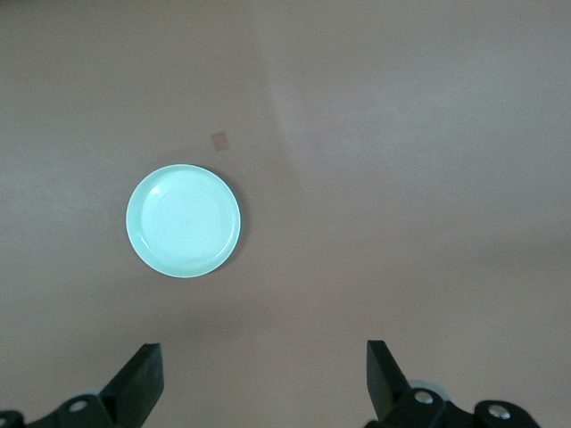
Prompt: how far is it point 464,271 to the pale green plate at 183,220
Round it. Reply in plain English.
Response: About 48 centimeters.

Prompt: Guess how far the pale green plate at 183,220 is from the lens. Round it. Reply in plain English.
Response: The depth is 57 centimeters.

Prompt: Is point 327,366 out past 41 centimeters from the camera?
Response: yes

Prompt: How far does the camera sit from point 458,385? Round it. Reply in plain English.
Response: Its depth is about 61 centimeters.

